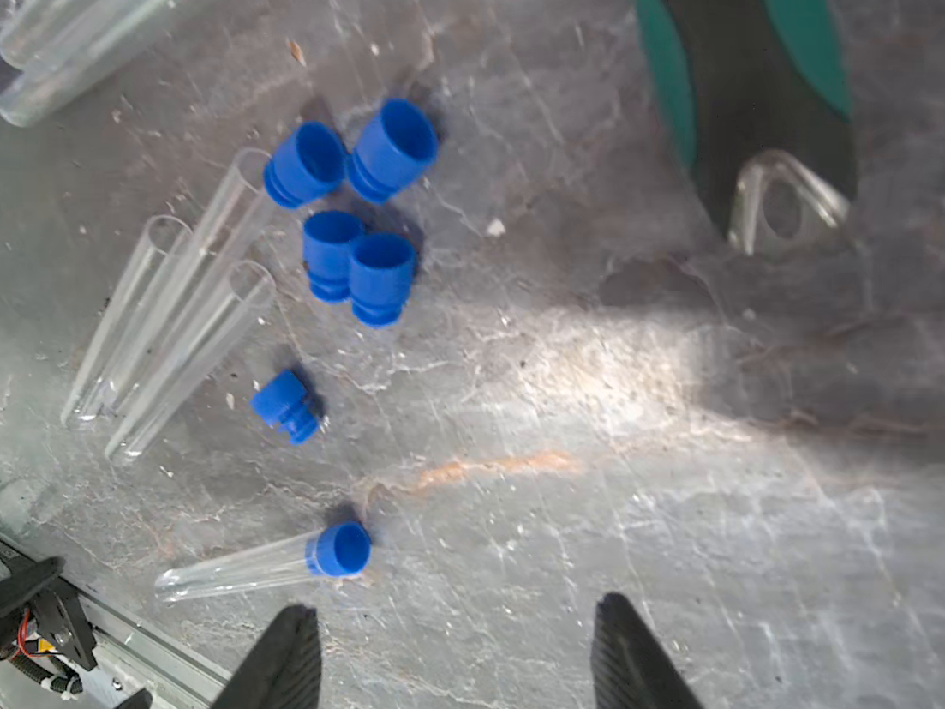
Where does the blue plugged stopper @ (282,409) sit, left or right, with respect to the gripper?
left

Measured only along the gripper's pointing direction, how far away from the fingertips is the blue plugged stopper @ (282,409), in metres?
0.09 metres

